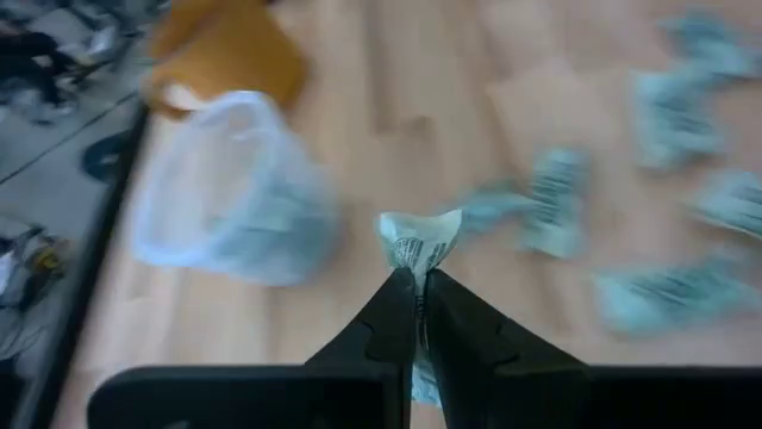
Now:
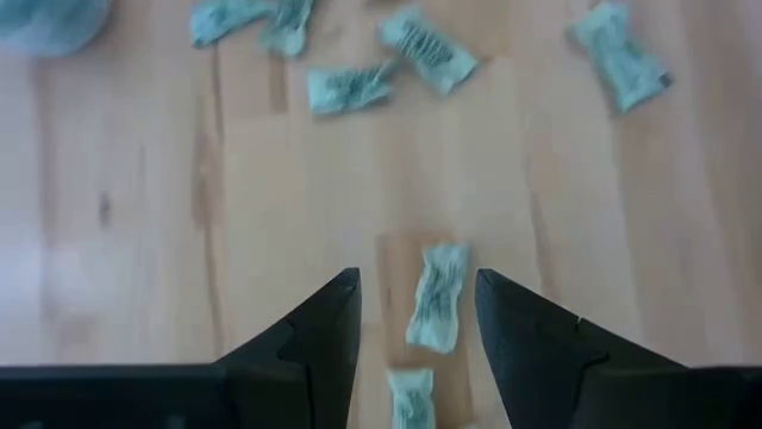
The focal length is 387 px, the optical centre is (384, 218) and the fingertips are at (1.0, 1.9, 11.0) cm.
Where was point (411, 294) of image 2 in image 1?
out of view
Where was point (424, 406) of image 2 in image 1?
out of view
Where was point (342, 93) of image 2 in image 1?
[659, 301]
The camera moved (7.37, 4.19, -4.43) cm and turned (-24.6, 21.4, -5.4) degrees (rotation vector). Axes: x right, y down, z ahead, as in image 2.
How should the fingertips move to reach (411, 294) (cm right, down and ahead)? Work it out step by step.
In image 1: out of view, so can't triangulate
Depth ≈ 21.2 cm
Right of the camera = (x - centre x) * depth / focal length = (411 - 384) * 21.2 / 387 = 1.5 cm
Down from the camera = (y - centre y) * depth / focal length = (294 - 218) * 21.2 / 387 = 4.2 cm
Offset = (right, down, depth) - fingertips = (1.5, 4.2, 21.2) - (1.0, 1.9, 11.0) = (0.5, 2.3, 10.2) cm
Would the fingertips close on that exact spot? no
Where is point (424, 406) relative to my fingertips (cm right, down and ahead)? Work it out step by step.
In image 1: out of view, so can't triangulate
Depth ≈ 19.9 cm
Right of the camera = (x - centre x) * depth / focal length = (424 - 384) * 19.9 / 387 = 2.1 cm
Down from the camera = (y - centre y) * depth / focal length = (406 - 218) * 19.9 / 387 = 9.7 cm
Offset = (right, down, depth) - fingertips = (2.1, 9.7, 19.9) - (1.0, 1.9, 11.0) = (1.1, 7.8, 8.9) cm
Would the fingertips close on that exact spot? no
